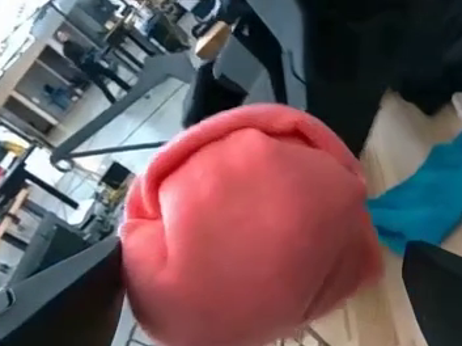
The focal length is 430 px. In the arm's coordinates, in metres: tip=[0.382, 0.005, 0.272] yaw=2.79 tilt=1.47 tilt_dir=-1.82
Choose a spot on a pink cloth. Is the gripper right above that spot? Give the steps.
Pink cloth: pixel (251, 220)
Going straight down, the gripper lands at: (274, 266)
Offset right in the image ≈ 0.009 m (measured parallel to the ground, though from here the point appears left of the landing spot)
Offset up in the image ≈ -0.007 m (measured parallel to the ground, though from here the point appears above the landing spot)
Image right, in the arm's axes = (cos(yaw), sin(yaw)) = (cos(2.79), sin(2.79)) = (-0.939, 0.344)
Image up, in the arm's axes = (-sin(yaw), cos(yaw)) = (-0.344, -0.939)
Move = offset right × image right + offset up × image up = 0.009 × (-0.939, 0.344) + (-0.007) × (-0.344, -0.939) = (-0.006, 0.010) m
New position = tip + move = (0.382, 0.005) + (-0.006, 0.010) = (0.376, 0.015) m
Length of the move = √((-0.006)² + 0.010²) = 0.012 m
Lined up (within 0.02 m)? 0.012 < 0.02, so yes
